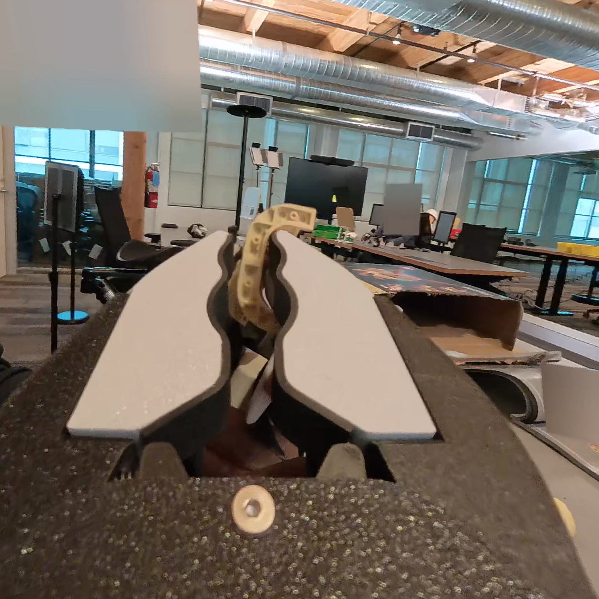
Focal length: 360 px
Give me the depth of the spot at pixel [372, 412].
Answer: About 7.2 cm
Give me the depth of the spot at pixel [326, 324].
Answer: About 8.9 cm
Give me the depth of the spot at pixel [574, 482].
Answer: About 32.6 cm
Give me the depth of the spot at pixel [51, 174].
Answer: About 154.4 cm
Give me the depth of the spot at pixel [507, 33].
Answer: About 311.1 cm
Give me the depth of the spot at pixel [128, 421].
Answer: About 6.3 cm
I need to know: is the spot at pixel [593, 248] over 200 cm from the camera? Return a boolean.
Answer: True
